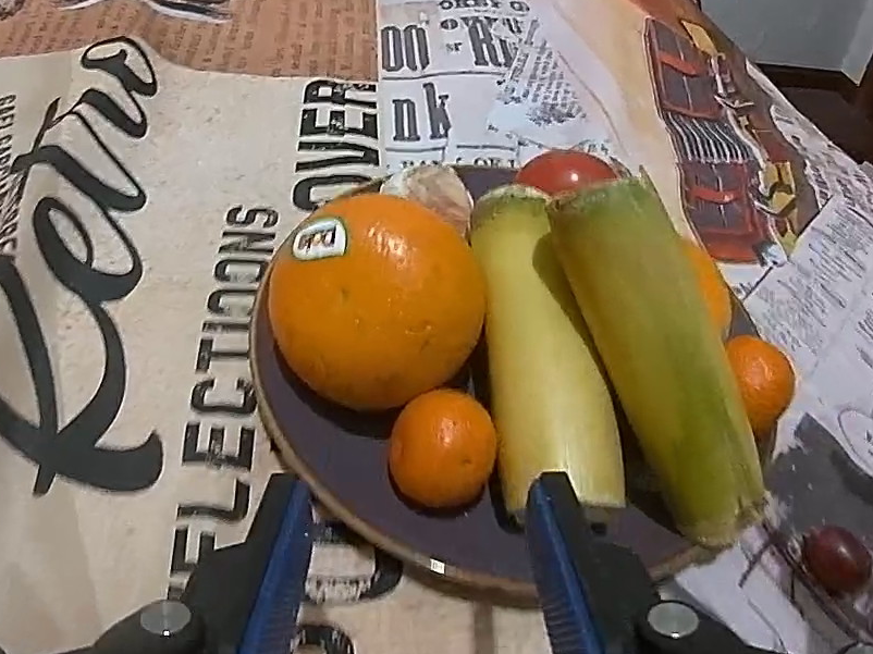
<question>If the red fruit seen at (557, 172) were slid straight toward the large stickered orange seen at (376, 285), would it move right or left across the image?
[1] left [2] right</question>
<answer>1</answer>
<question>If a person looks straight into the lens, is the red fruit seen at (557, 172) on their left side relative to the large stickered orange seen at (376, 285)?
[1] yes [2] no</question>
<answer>1</answer>
